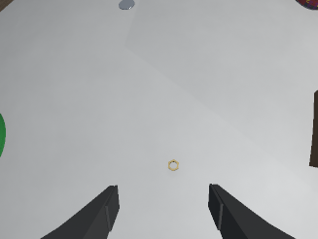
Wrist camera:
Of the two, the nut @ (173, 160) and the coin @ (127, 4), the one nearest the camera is the nut.
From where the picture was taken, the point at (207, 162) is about 19.6 centimetres away.
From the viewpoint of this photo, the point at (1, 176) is 20.4 centimetres away.
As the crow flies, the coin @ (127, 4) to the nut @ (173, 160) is 22.4 centimetres.
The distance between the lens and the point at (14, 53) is 26.2 centimetres.
